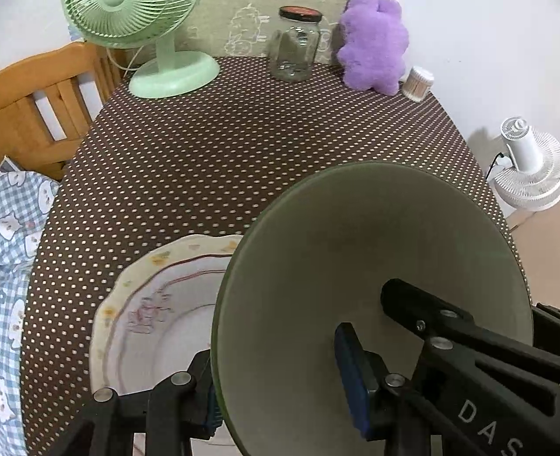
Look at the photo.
Operator: Which one's further back, the spot at pixel 90,176 or the spot at pixel 174,116? Answer in a sentence.
Robot: The spot at pixel 174,116 is further.
Operator: distance the spot at pixel 302,157 and the spot at pixel 90,176
Tell me briefly.
Robot: About 29 cm.
Operator: Say which is more distant from the camera: the spot at pixel 169,175 or the spot at pixel 355,142. Tell me briefly.
Robot: Looks like the spot at pixel 355,142.
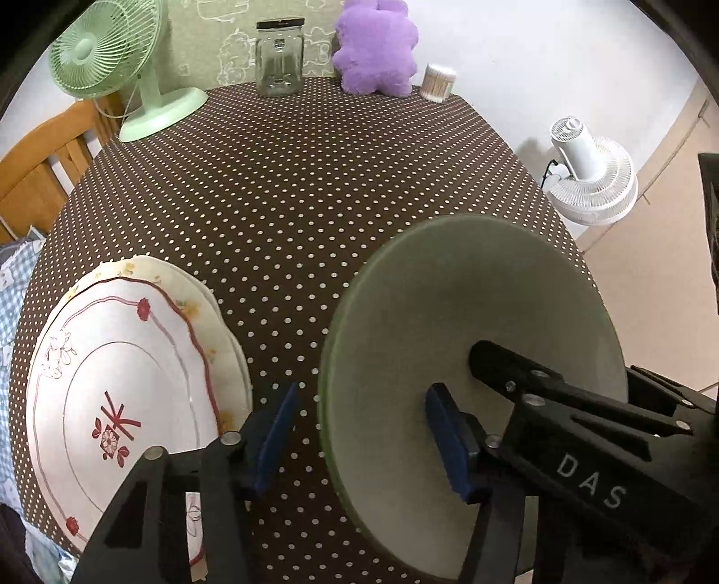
Operator: Which one's further back, the spot at pixel 534,387 or the spot at pixel 525,346? Answer in a sentence.
Robot: The spot at pixel 525,346 is further.
Operator: distance the spot at pixel 241,517 and the spot at pixel 441,162
Tell me briefly.
Robot: About 35 cm.
Operator: Say which is more distant from the camera: the spot at pixel 135,285 or the spot at pixel 308,214. Tell me briefly.
Robot: Looks like the spot at pixel 308,214.
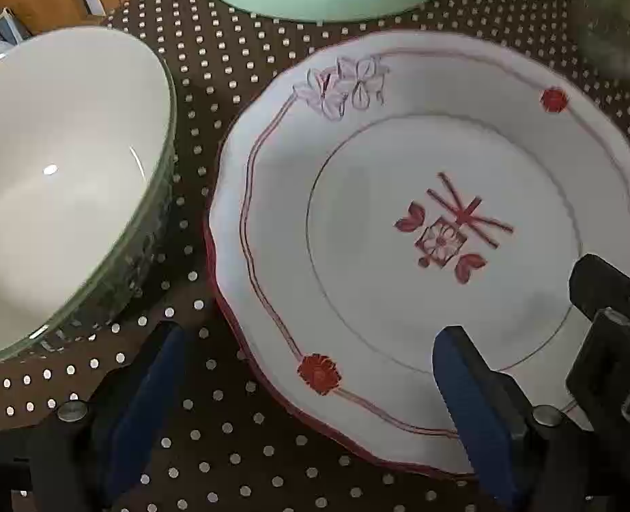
Operator: Which one's further back, the spot at pixel 362,209 or the spot at pixel 362,22? Answer in a sentence.
Robot: The spot at pixel 362,22 is further.
Operator: distance the spot at pixel 100,218 and the spot at pixel 86,318
Tell me briefly.
Robot: About 6 cm.
Operator: Say which is more distant from the camera: the spot at pixel 100,218 or the spot at pixel 86,318. Tell me briefly.
Robot: Looks like the spot at pixel 100,218.
